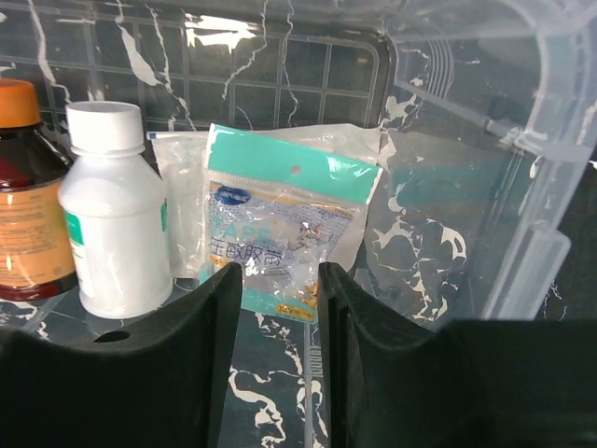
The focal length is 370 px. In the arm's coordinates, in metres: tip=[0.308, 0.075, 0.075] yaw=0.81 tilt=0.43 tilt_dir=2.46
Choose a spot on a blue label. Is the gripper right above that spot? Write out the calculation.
Blue label: at (227, 195)
Going straight down, the gripper lands at: (283, 229)
Offset right in the image ≈ -0.026 m
Offset up in the image ≈ 0.018 m
Image right, in the arm's axes = (cos(yaw), sin(yaw)) = (cos(0.81), sin(0.81)) = (0.689, 0.724)
Image up, in the arm's axes = (-sin(yaw), cos(yaw)) = (-0.724, 0.689)
Move = offset right · image right + offset up · image up = -0.026 · (0.689, 0.724) + 0.018 · (-0.724, 0.689) = (-0.031, -0.006) m
New position = tip + move = (0.308, 0.075) + (-0.031, -0.006) = (0.277, 0.069) m
Length of the move = √((-0.031)² + (-0.006)²) = 0.032 m
Lined up (within 0.02 m)? 0.032 ≥ 0.02, so no
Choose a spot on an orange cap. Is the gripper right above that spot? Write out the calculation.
Orange cap: at (20, 109)
Going straight down, the gripper lands at: (283, 229)
Offset right in the image ≈ -0.110 m
Offset up in the image ≈ 0.056 m
Image right, in the arm's axes = (cos(yaw), sin(yaw)) = (cos(0.81), sin(0.81)) = (0.689, 0.724)
Image up, in the arm's axes = (-sin(yaw), cos(yaw)) = (-0.724, 0.689)
Move = offset right · image right + offset up · image up = -0.110 · (0.689, 0.724) + 0.056 · (-0.724, 0.689) = (-0.116, -0.041) m
New position = tip + move = (0.308, 0.075) + (-0.116, -0.041) = (0.192, 0.034) m
Length of the move = √((-0.116)² + (-0.041)²) = 0.123 m
Lined up (within 0.02 m)? 0.123 ≥ 0.02, so no
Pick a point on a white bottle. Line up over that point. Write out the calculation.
White bottle: at (113, 195)
Going straight down, the gripper lands at: (283, 229)
Offset right in the image ≈ -0.074 m
Offset up in the image ≈ 0.022 m
Image right, in the arm's axes = (cos(yaw), sin(yaw)) = (cos(0.81), sin(0.81)) = (0.689, 0.724)
Image up, in the arm's axes = (-sin(yaw), cos(yaw)) = (-0.724, 0.689)
Move = offset right · image right + offset up · image up = -0.074 · (0.689, 0.724) + 0.022 · (-0.724, 0.689) = (-0.067, -0.038) m
New position = tip + move = (0.308, 0.075) + (-0.067, -0.038) = (0.241, 0.037) m
Length of the move = √((-0.067)² + (-0.038)²) = 0.077 m
Already lined up (within 0.02 m)? 0.077 ≥ 0.02, so no
